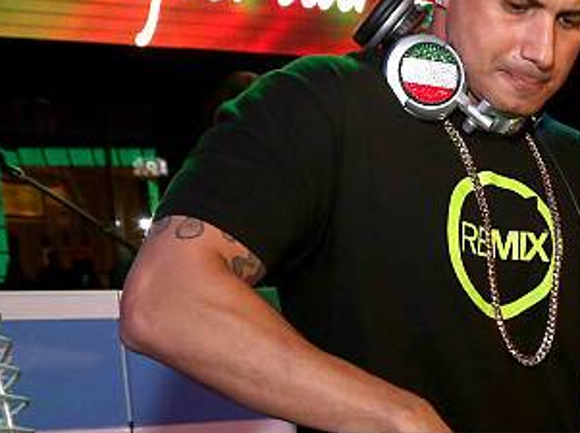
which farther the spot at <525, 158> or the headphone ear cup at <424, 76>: spot at <525, 158>
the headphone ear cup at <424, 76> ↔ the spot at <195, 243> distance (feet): 1.0
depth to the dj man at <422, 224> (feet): 4.3
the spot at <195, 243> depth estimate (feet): 3.7
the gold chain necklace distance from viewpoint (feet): 4.3
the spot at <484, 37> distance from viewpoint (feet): 4.1
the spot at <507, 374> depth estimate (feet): 4.3
